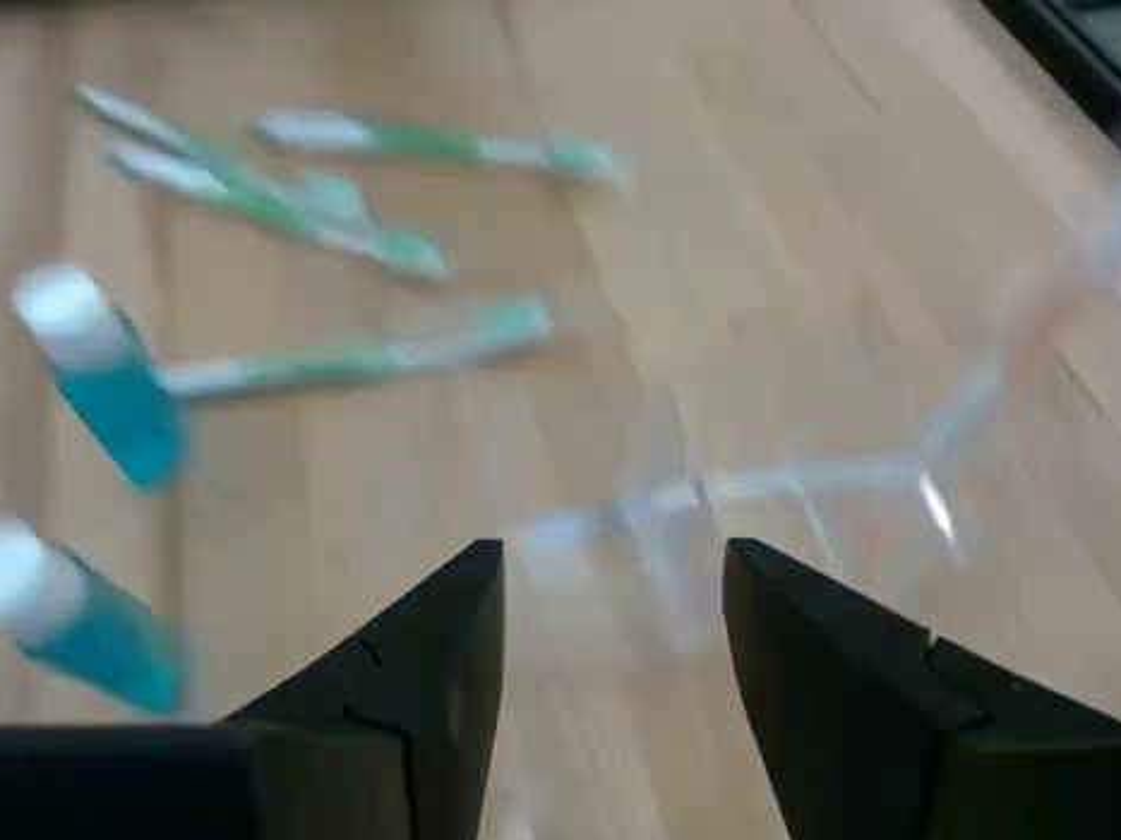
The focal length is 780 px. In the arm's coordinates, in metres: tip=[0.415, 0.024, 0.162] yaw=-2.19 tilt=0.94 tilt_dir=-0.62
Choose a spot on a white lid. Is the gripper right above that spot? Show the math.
White lid: pixel (15, 584)
Where the gripper would land: (576, 774)
Gap right in the image ≈ -0.135 m
Gap up in the image ≈ 0.025 m
Image right, in the arm's axes = (cos(yaw), sin(yaw)) = (cos(-2.19), sin(-2.19)) = (-0.580, -0.814)
Image up, in the arm's axes = (-sin(yaw), cos(yaw)) = (0.814, -0.580)
Move = gap right · image right + gap up · image up = -0.135 · (-0.580, -0.814) + 0.025 · (0.814, -0.580) = (0.099, 0.095) m
New position = tip + move = (0.415, 0.024) + (0.099, 0.095) = (0.514, 0.119) m
Length of the move = √(0.099² + 0.095²) = 0.137 m
Lined up (within 0.02 m)? 0.137 ≥ 0.02, so no
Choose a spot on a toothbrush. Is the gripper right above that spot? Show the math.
Toothbrush: pixel (303, 130)
Where the gripper would land: (576, 774)
Gap right in the image ≈ -0.131 m
Gap up in the image ≈ 0.296 m
Image right, in the arm's axes = (cos(yaw), sin(yaw)) = (cos(-2.19), sin(-2.19)) = (-0.580, -0.814)
Image up, in the arm's axes = (-sin(yaw), cos(yaw)) = (0.814, -0.580)
Move = gap right · image right + gap up · image up = -0.131 · (-0.580, -0.814) + 0.296 · (0.814, -0.580) = (0.317, -0.065) m
New position = tip + move = (0.415, 0.024) + (0.317, -0.065) = (0.732, -0.041) m
Length of the move = √(0.317² + (-0.065)²) = 0.324 m
Lined up (within 0.02 m)? 0.324 ≥ 0.02, so no
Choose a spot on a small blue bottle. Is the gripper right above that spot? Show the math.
Small blue bottle: pixel (121, 404)
Where the gripper would land: (576, 774)
Gap right in the image ≈ -0.148 m
Gap up in the image ≈ 0.102 m
Image right, in the arm's axes = (cos(yaw), sin(yaw)) = (cos(-2.19), sin(-2.19)) = (-0.580, -0.814)
Image up, in the arm's axes = (-sin(yaw), cos(yaw)) = (0.814, -0.580)
Move = gap right · image right + gap up · image up = -0.148 · (-0.580, -0.814) + 0.102 · (0.814, -0.580) = (0.169, 0.061) m
New position = tip + move = (0.415, 0.024) + (0.169, 0.061) = (0.584, 0.085) m
Length of the move = √(0.169² + 0.061²) = 0.180 m
Lined up (within 0.02 m)? 0.180 ≥ 0.02, so no
